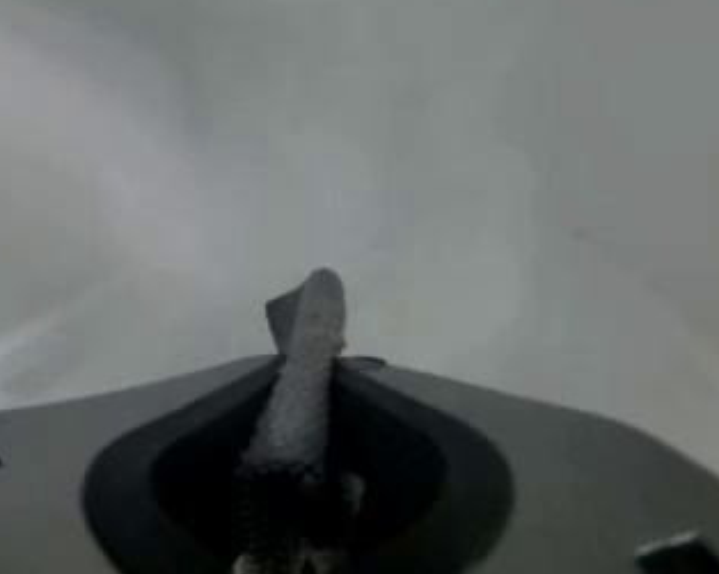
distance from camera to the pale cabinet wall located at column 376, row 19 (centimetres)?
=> Somewhere near 12.6 cm.
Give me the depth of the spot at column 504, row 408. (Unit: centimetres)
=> It's about 7.9 cm away.
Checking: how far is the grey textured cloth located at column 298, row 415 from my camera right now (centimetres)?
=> I'd say 9.3 cm.
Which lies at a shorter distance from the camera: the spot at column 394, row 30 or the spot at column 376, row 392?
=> The spot at column 376, row 392.
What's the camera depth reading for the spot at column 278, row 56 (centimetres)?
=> 13.6 cm from the camera.
